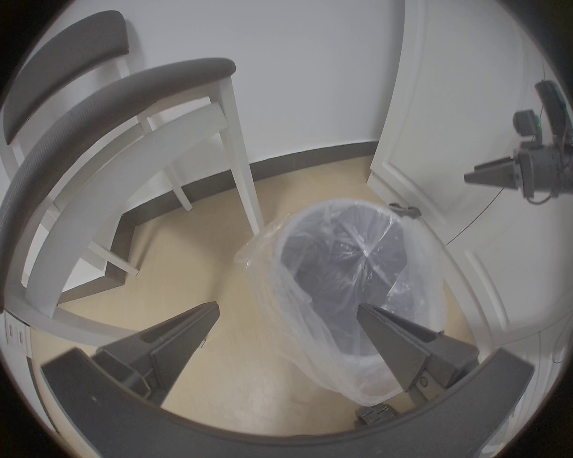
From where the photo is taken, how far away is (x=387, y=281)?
0.754 ft

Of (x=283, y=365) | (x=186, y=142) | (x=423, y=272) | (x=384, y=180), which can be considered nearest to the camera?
(x=186, y=142)

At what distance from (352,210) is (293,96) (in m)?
0.479

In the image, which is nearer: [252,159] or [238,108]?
[238,108]

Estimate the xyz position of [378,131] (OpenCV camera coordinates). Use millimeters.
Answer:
(493, -527, 660)

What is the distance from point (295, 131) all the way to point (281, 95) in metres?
0.152

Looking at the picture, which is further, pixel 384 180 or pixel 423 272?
pixel 384 180

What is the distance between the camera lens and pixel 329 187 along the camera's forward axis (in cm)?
60.6

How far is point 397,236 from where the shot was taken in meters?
0.214

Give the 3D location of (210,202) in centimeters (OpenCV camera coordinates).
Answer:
(-31.3, -11.0, 58.9)

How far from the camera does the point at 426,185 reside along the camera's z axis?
13.63 inches

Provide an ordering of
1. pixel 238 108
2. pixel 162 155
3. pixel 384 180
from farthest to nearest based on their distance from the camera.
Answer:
pixel 384 180 → pixel 238 108 → pixel 162 155

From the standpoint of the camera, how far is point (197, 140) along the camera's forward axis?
156 millimetres

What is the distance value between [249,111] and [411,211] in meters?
0.581

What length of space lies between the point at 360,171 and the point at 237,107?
592mm

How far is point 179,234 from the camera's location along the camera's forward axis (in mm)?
507

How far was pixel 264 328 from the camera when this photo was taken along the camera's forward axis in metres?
0.338

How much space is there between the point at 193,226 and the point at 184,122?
47.6 centimetres

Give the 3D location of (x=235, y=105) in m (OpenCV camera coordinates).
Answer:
(-0.071, -0.172, 0.171)

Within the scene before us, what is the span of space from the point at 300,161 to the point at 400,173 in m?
0.411

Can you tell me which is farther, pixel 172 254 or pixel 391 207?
pixel 172 254

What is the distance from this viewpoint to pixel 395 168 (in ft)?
1.418

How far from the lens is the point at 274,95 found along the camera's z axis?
0.411 m
